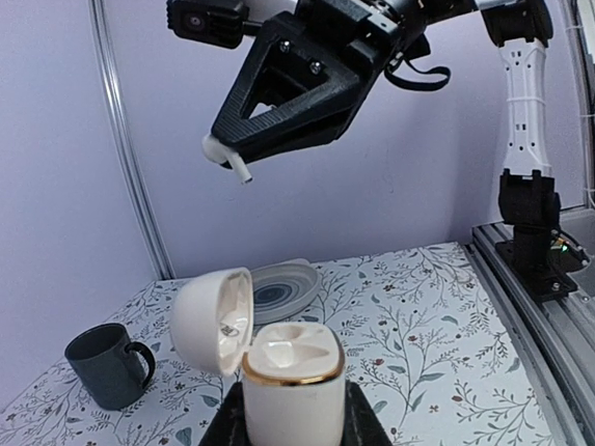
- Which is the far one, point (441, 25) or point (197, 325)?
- Point (441, 25) is further.
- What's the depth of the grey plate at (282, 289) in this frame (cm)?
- Estimated at 61 cm.
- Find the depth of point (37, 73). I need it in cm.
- It's 53 cm away.
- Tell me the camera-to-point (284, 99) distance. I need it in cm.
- Looks like 20 cm.
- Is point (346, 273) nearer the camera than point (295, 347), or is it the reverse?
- It's point (295, 347).
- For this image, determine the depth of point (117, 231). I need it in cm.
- Roughly 73 cm from the viewpoint.
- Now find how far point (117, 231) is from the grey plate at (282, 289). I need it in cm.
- It comes to 41 cm.
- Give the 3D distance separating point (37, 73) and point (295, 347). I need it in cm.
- The distance is about 76 cm.
